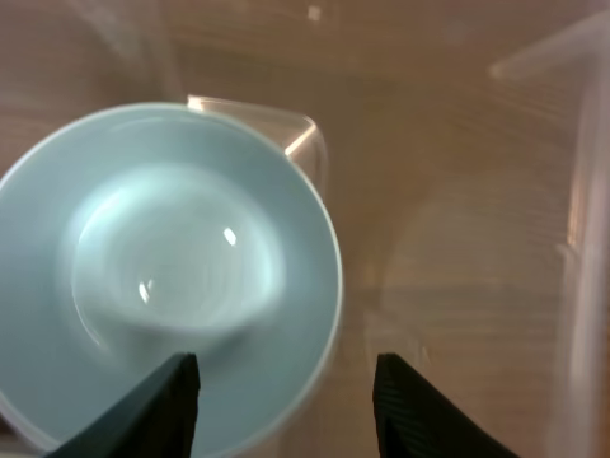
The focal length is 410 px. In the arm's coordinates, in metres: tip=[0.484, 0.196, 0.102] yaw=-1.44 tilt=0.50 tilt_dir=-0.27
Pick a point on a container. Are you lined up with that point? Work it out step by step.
Container: at (441, 102)
Where the gripper would land: (233, 307)
Offset right in the picture ≈ 0.112 m
Offset up in the picture ≈ 0.107 m
Picture right, in the arm's axes = (cos(yaw), sin(yaw)) = (cos(-1.44), sin(-1.44)) = (0.130, -0.991)
Picture up, in the arm's axes = (-sin(yaw), cos(yaw)) = (0.991, 0.130)
Move = offset right × picture right + offset up × picture up = 0.112 × (0.130, -0.991) + 0.107 × (0.991, 0.130) = (0.121, -0.097) m
Goal = tip + move = (0.484, 0.196) + (0.121, -0.097) = (0.605, 0.099) m
Length of the move = √(0.121² + (-0.097)²) = 0.155 m
Lined up (within 0.02 m)? 0.155 ≥ 0.02, so no
